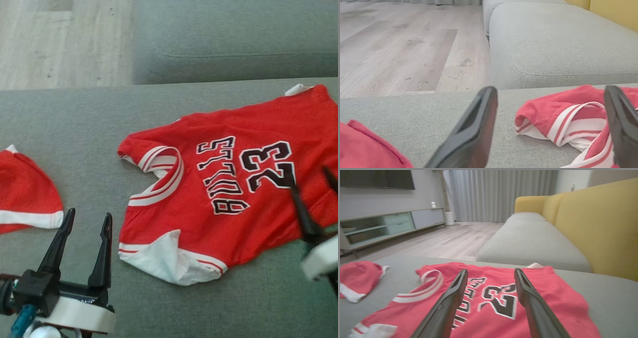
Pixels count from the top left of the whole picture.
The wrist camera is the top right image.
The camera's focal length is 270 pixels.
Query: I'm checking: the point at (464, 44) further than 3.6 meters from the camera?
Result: no
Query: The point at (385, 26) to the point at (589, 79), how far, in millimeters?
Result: about 2178 millimeters
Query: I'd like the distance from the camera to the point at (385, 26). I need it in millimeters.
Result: about 2459 millimeters
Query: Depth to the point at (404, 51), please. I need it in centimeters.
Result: about 185.1 centimeters
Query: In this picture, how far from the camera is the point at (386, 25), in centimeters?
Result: about 246.1 centimeters
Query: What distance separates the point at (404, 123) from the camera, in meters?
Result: about 0.370 meters
